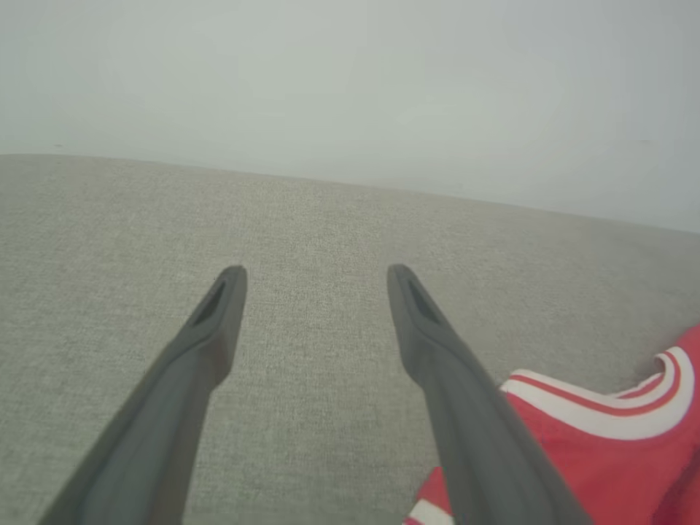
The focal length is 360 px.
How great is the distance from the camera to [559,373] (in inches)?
8.67

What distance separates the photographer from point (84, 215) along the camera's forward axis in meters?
0.263

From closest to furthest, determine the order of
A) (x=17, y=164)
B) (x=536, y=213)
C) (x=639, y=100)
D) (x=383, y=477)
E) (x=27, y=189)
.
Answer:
(x=383, y=477)
(x=27, y=189)
(x=17, y=164)
(x=536, y=213)
(x=639, y=100)

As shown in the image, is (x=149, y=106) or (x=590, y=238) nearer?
(x=590, y=238)

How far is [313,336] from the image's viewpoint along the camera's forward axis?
0.681ft

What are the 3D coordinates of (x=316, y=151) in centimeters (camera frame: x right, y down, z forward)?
(-5.2, -17.0, 53.8)

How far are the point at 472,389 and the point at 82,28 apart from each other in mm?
597

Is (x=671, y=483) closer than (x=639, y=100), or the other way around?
(x=671, y=483)

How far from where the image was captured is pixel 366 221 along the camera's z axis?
32.9cm

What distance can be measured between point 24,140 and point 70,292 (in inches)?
18.80

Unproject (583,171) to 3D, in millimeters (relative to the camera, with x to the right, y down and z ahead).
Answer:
(389, -152, 602)

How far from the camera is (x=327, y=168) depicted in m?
0.556

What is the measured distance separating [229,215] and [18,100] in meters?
0.441

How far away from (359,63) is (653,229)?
1.436 ft

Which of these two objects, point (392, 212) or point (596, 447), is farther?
point (392, 212)

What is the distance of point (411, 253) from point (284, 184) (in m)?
0.166

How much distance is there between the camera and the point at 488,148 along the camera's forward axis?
563mm

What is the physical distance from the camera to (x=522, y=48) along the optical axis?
0.479m

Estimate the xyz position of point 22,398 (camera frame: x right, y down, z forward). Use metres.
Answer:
(-0.149, 0.063, 0.150)

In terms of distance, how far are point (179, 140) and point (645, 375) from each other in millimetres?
582

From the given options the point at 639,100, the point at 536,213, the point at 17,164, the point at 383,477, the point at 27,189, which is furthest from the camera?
the point at 639,100

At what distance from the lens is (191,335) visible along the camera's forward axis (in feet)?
0.247

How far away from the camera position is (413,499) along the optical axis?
0.154 meters
